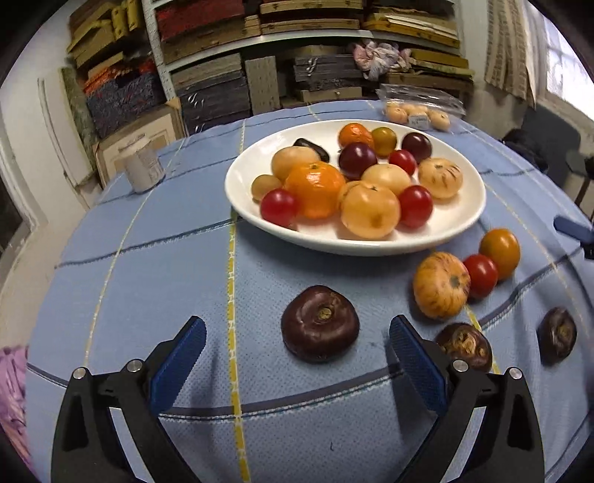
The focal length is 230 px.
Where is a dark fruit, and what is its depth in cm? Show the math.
Position in the image: (320, 321)
Endpoints: (292, 352), (346, 298)
Size in the image = √((346 - 292)² + (352 - 298)²) = 76 px
Actual size ≈ 4.0 cm
Distance from the camera = focal length × actual size / size in the image = 230 × 4.0 / 76 = 12.1 cm
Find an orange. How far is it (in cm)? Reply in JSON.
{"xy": [316, 183], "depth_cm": 15.7}
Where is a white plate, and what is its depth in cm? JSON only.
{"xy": [450, 219], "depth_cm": 16.0}
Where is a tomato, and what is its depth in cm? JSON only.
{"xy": [481, 269], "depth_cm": 11.2}
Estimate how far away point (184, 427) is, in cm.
9.4
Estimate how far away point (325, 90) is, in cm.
102.6
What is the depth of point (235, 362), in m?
0.122
